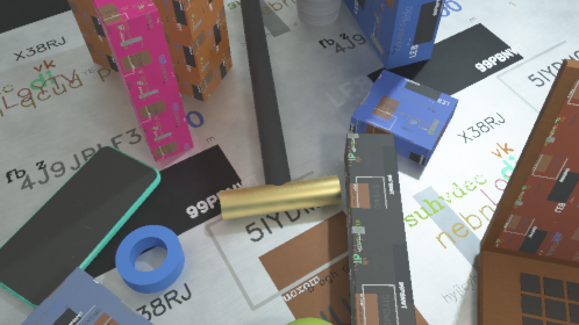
Does pixel (556, 70) appear closer to the camera than the hammer at (271, 136) in this picture?
Answer:
No.
Distance from camera to pixel (28, 301): does it exceed 91 centimetres?
Answer:
No.
I need to know which of pixel (376, 322) and pixel (322, 230) is farther from the camera.
Answer:
Pixel (322, 230).
Out of pixel (50, 303) and pixel (484, 85), which one is the farther away?
Answer:
Pixel (484, 85).
Depth reading at pixel (390, 199)? Use cm.
Answer:
46.5 centimetres.
Report the point-to-point distance between pixel (28, 301) and the hammer at (271, 136). Use cm.
Answer:
25.3 centimetres.
